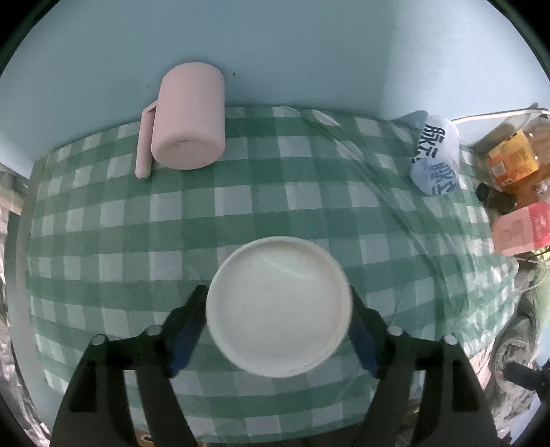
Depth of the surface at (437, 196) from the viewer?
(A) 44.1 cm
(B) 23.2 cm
(B)
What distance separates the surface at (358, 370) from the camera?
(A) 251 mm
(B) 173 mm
(B)
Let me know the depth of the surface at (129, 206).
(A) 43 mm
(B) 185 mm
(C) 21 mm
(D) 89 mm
(B)
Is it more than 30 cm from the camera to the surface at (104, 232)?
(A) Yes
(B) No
(B)
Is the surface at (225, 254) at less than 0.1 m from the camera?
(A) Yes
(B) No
(B)
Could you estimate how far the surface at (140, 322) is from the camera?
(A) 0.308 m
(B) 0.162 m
(B)
